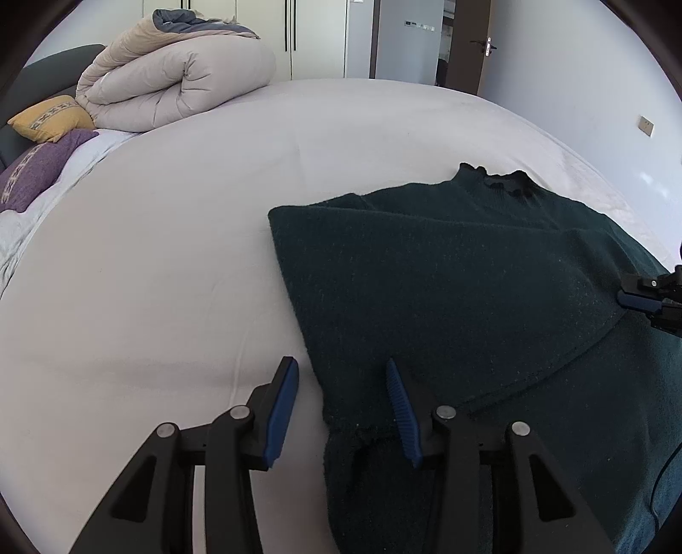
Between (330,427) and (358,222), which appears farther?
(358,222)

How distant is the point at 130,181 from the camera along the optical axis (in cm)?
27.9

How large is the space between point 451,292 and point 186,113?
2.807 ft

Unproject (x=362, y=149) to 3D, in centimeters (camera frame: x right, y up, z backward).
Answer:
(2.7, 17.6, -28.4)

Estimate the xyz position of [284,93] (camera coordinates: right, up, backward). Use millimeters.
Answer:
(-176, 626, -626)

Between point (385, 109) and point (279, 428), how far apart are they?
58.8cm

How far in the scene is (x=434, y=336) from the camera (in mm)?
119

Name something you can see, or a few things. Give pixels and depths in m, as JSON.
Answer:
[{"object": "bed", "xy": [171, 256], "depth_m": 0.164}]

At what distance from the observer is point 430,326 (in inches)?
4.82

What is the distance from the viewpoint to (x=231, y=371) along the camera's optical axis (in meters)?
0.12

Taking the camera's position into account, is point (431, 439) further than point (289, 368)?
No

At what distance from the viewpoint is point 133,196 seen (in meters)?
0.24

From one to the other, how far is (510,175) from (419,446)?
1.010 ft

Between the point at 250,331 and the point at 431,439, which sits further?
the point at 250,331

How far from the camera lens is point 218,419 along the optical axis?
67 millimetres

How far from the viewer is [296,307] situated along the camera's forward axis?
0.425ft

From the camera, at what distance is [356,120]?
1.236 ft

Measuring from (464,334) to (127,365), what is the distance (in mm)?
188
